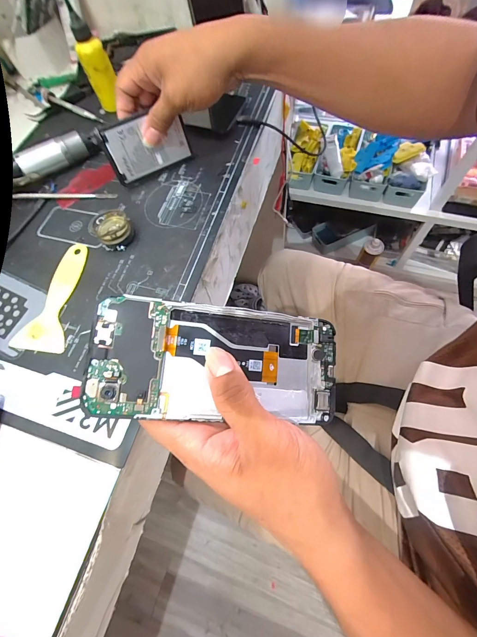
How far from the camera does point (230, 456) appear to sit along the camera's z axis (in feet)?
0.553

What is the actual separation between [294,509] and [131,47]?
0.618m

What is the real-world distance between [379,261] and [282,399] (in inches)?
43.42

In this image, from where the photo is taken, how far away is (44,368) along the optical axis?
28.2 cm

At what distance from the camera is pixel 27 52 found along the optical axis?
1.429ft

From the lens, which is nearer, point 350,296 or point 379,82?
point 379,82

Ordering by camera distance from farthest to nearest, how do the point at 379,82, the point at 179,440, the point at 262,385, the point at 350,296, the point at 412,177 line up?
the point at 412,177 → the point at 350,296 → the point at 379,82 → the point at 262,385 → the point at 179,440

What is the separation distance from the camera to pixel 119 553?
277 millimetres

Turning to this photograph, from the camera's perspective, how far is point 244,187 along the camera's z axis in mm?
373

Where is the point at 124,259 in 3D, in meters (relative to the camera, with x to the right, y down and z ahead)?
(-0.126, -0.065, 0.322)

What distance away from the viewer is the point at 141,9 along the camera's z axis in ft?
1.422

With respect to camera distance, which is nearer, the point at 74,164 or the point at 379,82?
the point at 379,82

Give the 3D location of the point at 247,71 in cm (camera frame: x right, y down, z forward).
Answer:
(0.9, -24.0, 28.1)

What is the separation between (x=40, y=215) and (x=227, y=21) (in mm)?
287

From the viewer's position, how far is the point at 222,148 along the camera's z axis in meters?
0.372

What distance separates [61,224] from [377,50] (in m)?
0.378

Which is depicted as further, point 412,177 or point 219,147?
point 412,177

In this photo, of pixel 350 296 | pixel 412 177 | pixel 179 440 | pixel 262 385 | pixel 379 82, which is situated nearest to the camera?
pixel 179 440

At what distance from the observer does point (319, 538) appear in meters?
0.161

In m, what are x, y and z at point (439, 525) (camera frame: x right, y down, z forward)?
(0.169, 0.173, 0.251)

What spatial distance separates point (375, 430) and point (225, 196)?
1.178 ft

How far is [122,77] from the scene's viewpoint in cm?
29.0

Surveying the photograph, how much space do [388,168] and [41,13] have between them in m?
0.870
